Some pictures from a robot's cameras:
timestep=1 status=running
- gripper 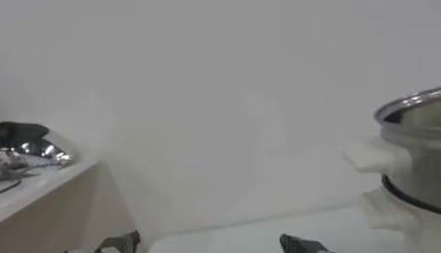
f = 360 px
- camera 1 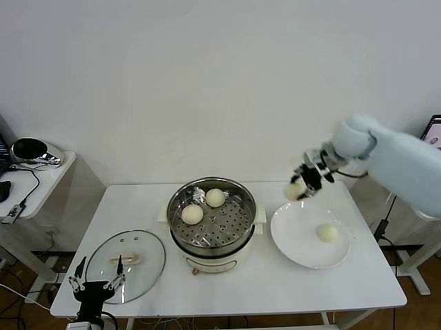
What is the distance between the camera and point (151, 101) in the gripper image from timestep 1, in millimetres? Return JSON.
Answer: {"answer_mm": 723}
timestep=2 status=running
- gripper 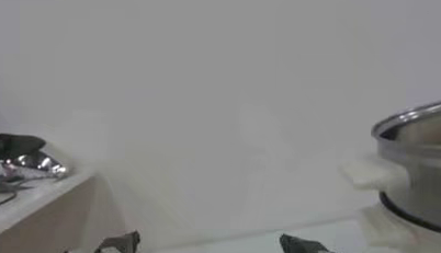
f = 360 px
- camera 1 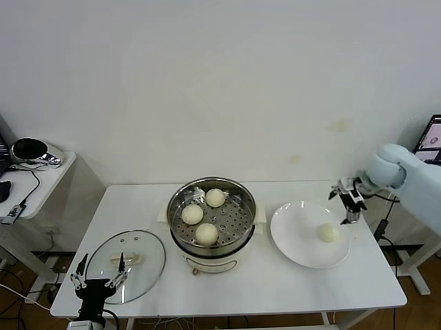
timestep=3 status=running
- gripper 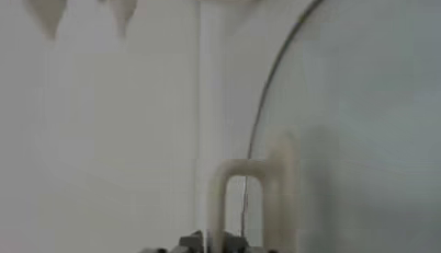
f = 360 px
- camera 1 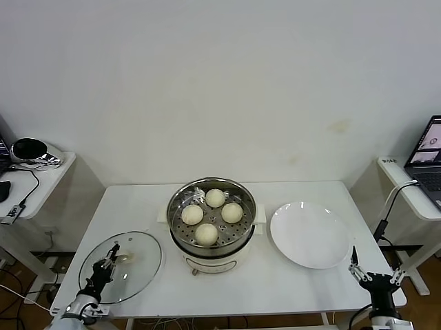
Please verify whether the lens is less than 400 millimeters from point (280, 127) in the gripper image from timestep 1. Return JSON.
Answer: {"answer": false}
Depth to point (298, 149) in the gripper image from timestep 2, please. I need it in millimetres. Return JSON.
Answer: {"answer_mm": 697}
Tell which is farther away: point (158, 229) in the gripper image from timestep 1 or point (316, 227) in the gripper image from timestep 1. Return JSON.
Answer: {"answer": "point (158, 229) in the gripper image from timestep 1"}
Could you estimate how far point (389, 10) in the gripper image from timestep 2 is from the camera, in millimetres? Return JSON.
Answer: {"answer_mm": 660}
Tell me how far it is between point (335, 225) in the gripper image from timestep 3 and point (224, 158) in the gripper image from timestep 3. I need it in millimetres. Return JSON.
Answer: {"answer_mm": 239}
